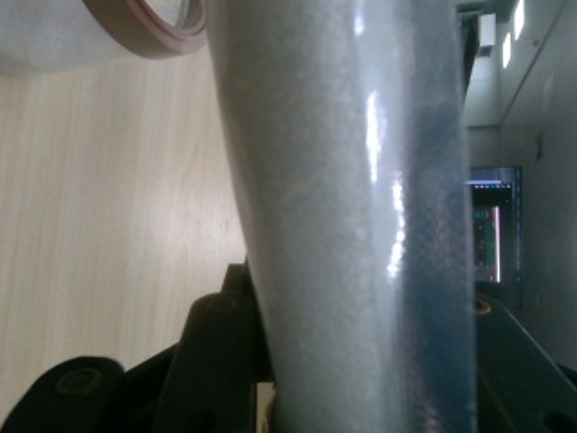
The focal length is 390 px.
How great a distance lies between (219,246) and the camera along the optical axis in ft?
1.27

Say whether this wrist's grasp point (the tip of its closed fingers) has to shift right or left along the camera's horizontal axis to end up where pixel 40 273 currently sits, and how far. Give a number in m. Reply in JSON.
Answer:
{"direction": "left", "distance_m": 0.137}

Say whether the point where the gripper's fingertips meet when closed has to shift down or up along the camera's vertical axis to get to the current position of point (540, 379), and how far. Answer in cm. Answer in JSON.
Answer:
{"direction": "down", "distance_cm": 1.8}

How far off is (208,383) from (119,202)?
0.724ft

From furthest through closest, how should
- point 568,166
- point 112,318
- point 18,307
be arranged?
1. point 568,166
2. point 112,318
3. point 18,307

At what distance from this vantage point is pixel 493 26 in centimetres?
322.9

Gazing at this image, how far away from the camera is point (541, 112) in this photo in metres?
3.36

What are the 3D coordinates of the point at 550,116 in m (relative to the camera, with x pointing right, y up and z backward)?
(2.210, 0.843, -3.277)

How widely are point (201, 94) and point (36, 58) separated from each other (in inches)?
7.59

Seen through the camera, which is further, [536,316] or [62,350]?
[536,316]

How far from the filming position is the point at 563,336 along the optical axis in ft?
10.28

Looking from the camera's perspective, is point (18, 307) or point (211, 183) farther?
point (211, 183)

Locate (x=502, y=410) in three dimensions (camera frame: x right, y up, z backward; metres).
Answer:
(0.030, -0.027, -0.054)

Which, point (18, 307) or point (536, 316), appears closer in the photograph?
point (18, 307)

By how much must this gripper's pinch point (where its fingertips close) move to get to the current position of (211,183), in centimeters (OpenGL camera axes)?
(-8.1, 3.8, -26.0)

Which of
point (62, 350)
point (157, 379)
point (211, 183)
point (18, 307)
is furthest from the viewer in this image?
point (211, 183)

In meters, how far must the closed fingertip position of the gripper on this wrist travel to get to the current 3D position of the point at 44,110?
0.17

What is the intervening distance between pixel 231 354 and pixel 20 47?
6.43 inches

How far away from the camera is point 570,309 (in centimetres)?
308.4

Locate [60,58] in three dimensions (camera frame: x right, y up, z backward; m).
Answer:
(-0.096, 0.066, -0.163)

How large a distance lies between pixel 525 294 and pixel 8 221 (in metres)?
4.07

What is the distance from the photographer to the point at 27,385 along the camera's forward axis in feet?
0.64

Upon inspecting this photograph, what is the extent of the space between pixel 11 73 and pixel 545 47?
13.387ft

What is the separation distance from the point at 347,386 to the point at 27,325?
196 mm

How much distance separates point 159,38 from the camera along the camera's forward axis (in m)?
0.14

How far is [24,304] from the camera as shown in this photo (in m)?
0.19

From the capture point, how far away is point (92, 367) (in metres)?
0.07
